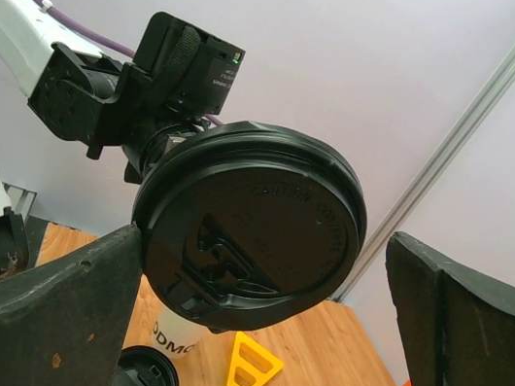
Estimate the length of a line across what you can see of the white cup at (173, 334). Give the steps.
True size ≈ 6.7 cm
Edge pixels: (153, 324), (195, 346)
Size in the image = √((195 − 153)² + (346 − 324)²) = 47 px
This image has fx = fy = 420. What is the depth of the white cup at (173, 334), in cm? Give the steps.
Depth = focal length × true size / size in the image = 420 × 6.7 / 47 = 59.9 cm
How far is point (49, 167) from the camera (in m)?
0.725
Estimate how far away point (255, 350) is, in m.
0.687
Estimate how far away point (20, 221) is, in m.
0.445
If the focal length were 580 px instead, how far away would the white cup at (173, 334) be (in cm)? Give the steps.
Depth = focal length × true size / size in the image = 580 × 6.7 / 47 = 82.7 cm
